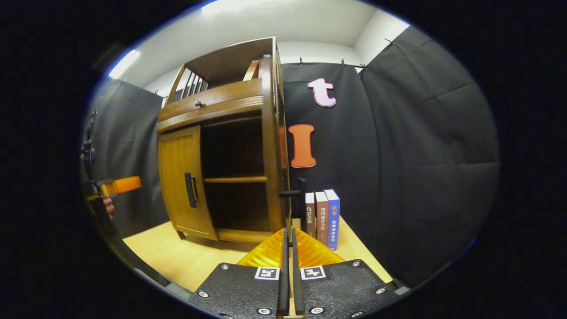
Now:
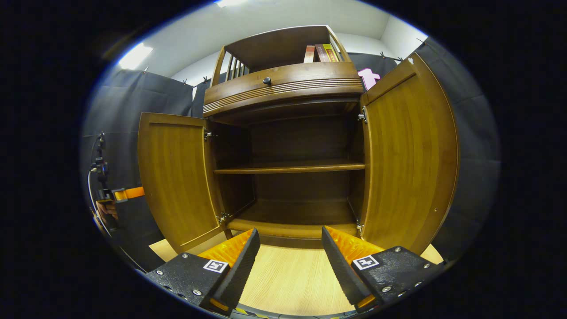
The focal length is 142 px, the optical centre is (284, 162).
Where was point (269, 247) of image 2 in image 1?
[212, 247]
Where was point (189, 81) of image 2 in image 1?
[160, 91]
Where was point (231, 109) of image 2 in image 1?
[175, 127]
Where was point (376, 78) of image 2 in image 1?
[328, 87]
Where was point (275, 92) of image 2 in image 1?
[203, 114]
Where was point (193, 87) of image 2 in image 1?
[163, 97]
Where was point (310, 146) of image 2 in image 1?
[251, 158]
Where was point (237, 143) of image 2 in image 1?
hidden
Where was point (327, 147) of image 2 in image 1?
hidden
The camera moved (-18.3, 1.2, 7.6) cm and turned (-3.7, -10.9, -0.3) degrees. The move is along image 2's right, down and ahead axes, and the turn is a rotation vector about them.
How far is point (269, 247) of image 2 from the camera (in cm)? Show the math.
In image 1: (212, 247)
Lens distortion: too large to triangulate
Depth ≈ 51.0 cm
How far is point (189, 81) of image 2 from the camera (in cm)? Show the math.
In image 1: (160, 91)
Lens distortion: too large to triangulate
Depth ≈ 104.5 cm
